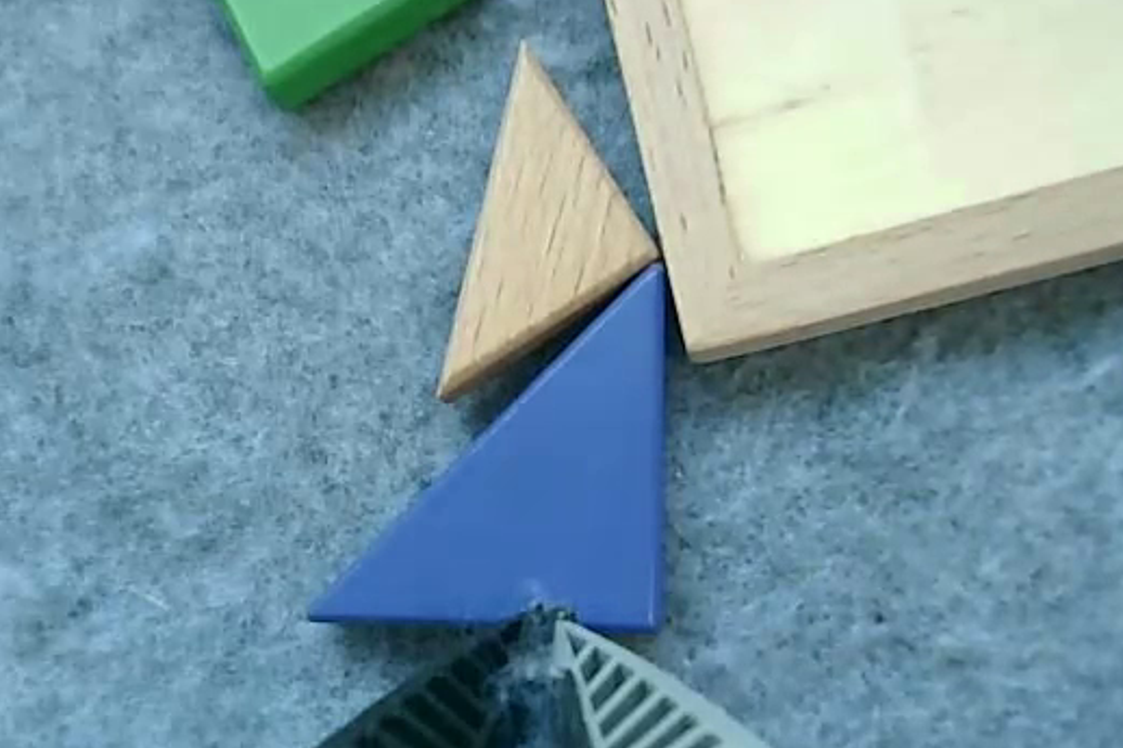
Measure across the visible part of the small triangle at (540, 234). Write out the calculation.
Physical size ≈ 2.4 cm
Endpoints: (477, 219), (654, 262)
Size in the image = √((654 - 477)² + (262 - 219)²) = 182 px
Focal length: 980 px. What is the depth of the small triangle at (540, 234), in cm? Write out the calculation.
Depth = focal length × physical size / size in the image = 980 × 2.4 / 182 = 12.9 cm
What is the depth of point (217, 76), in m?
0.142
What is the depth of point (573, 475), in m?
0.122
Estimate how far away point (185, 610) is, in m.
0.139
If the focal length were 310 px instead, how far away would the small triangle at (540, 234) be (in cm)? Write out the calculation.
Depth = focal length × physical size / size in the image = 310 × 2.4 / 182 = 4.1 cm
